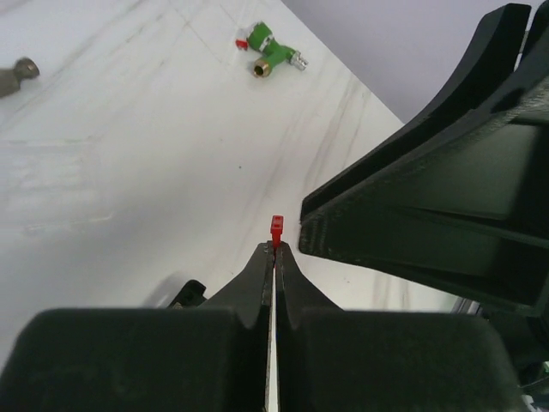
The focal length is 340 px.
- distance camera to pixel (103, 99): 0.368 metres
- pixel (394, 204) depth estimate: 0.114 metres
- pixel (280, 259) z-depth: 0.120 metres
